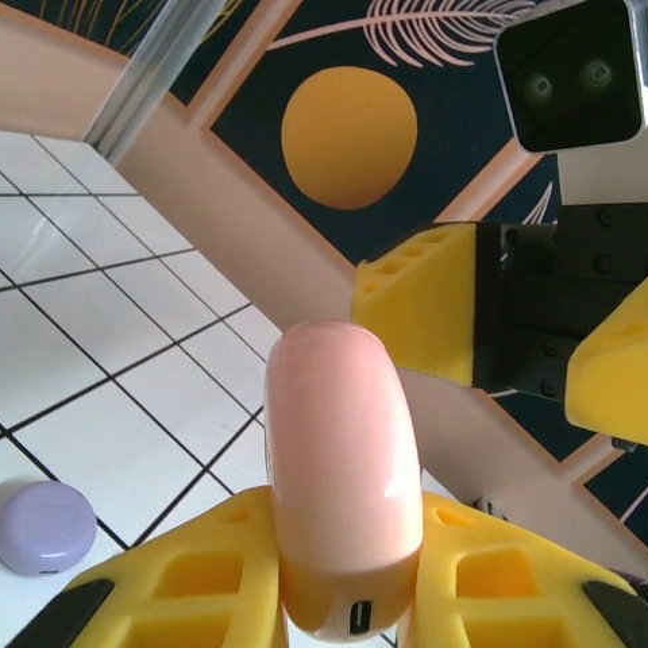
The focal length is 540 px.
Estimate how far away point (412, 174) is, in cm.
68.0
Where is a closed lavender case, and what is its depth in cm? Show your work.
Location: (42, 527)
Edges: (43, 481), (43, 574)
Apparent size = 574 - 481 = 93 px
Real size: about 4.6 cm
Distance = focal length * real size / apparent size = 540 * 4.6 / 93 = 26.7 cm
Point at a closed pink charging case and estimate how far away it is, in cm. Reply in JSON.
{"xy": [342, 459], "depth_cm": 6.8}
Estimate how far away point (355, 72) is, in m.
0.666
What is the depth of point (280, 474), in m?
0.071
